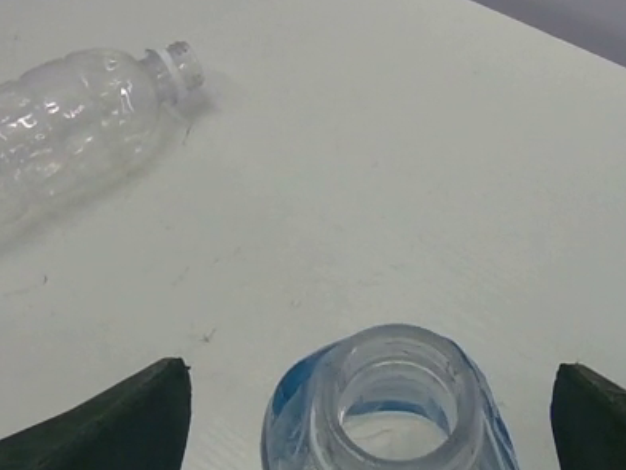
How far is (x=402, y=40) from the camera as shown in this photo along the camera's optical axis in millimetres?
449

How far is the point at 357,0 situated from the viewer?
18.62 inches

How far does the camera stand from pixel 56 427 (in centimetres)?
10.5

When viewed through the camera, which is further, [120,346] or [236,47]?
[236,47]

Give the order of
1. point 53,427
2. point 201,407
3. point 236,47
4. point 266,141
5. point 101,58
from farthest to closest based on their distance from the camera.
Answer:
point 236,47
point 266,141
point 101,58
point 201,407
point 53,427

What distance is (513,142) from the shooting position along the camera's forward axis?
0.397 m

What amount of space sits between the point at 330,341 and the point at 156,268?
0.103 meters

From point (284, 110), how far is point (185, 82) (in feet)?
0.196

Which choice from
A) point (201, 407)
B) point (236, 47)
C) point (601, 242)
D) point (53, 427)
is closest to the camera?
point (53, 427)

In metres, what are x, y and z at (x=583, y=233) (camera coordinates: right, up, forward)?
(0.145, 0.001, 0.360)

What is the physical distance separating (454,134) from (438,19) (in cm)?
9.7

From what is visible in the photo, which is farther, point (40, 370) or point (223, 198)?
point (223, 198)

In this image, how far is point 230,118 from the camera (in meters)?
0.428

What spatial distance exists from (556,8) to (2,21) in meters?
0.363

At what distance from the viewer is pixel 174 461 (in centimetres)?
13.9

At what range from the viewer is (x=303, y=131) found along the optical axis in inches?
16.39

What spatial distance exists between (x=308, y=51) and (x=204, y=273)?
0.549 ft

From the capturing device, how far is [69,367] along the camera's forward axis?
1.144ft

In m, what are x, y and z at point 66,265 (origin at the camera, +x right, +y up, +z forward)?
(-0.130, -0.017, 0.382)

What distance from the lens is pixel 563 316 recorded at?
0.335 m

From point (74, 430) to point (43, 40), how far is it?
0.426m

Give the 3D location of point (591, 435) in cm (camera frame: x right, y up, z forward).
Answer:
(4.9, -3.6, 11.6)
